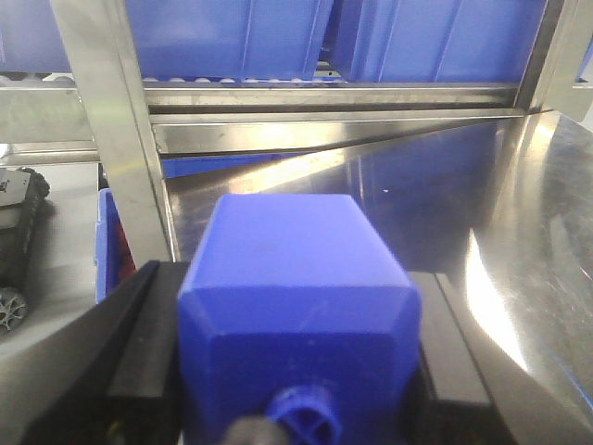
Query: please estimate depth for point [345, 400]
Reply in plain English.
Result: Roughly 7.9 centimetres from the viewpoint.
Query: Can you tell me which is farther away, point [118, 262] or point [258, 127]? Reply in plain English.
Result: That would be point [118, 262].
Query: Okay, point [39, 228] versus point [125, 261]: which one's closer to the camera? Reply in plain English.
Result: Point [125, 261] is closer.
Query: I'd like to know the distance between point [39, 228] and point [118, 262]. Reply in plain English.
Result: That's roughly 75.4 centimetres.
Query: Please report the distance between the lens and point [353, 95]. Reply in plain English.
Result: The depth is 64.3 centimetres.
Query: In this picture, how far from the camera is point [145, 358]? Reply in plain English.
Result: About 8.4 centimetres from the camera.
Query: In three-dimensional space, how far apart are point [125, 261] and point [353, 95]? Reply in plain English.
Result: Roughly 55.5 centimetres in a straight line.
